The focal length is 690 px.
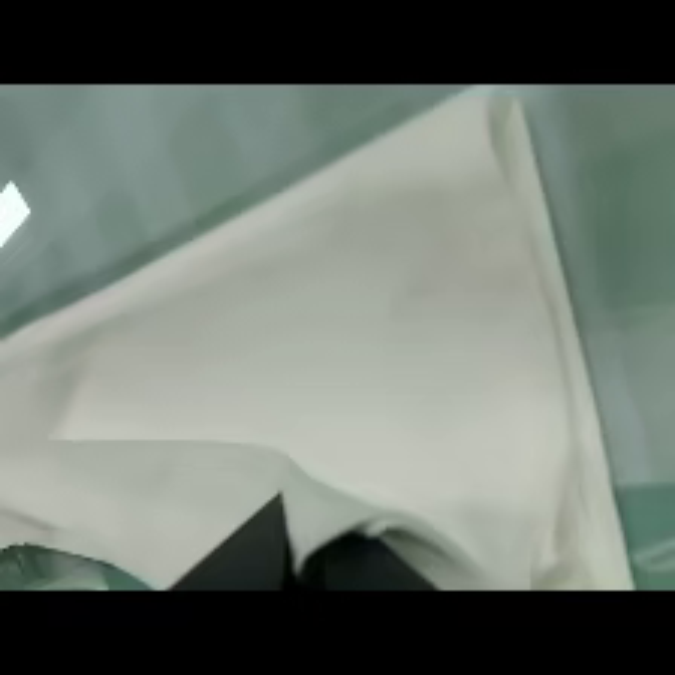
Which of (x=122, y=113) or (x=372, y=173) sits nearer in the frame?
(x=372, y=173)

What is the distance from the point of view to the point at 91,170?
1.093 feet

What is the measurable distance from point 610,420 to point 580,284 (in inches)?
1.51

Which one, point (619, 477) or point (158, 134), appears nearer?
point (619, 477)

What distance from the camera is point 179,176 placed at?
287 millimetres

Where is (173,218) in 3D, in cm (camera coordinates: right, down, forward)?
(-5.2, -6.8, 29.9)

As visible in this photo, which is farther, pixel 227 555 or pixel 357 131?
pixel 357 131

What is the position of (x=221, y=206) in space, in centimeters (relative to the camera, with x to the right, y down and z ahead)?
(-2.8, -6.7, 27.4)

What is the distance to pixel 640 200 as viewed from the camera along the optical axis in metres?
0.17

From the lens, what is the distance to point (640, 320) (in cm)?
17.5

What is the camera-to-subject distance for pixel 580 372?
19.1cm

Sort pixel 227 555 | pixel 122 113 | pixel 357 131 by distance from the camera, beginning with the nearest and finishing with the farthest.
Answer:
1. pixel 227 555
2. pixel 357 131
3. pixel 122 113

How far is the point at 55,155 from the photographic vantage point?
35.2cm

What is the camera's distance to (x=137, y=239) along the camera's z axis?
12.78 inches

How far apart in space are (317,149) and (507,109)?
68 mm

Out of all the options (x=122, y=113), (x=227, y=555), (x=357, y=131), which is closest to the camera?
(x=227, y=555)

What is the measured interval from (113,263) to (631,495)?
258mm

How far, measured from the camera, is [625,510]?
194mm

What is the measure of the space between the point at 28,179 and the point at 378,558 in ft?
1.06

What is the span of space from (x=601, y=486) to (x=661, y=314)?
0.05 m

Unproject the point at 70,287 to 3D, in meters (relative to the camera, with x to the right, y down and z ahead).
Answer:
(-0.125, -0.049, 0.389)

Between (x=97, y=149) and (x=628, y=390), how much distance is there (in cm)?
25.3

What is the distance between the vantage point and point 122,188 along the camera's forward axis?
1.049 feet
